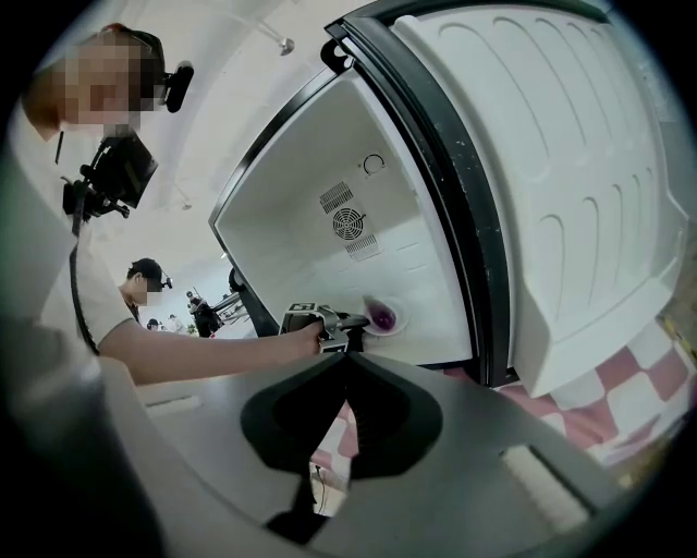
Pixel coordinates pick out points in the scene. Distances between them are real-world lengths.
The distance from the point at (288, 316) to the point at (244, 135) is 402 centimeters.
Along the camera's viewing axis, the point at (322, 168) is 32 centimeters out.
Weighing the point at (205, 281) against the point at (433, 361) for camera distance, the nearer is the point at (433, 361).
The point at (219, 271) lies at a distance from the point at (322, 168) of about 480 centimeters.
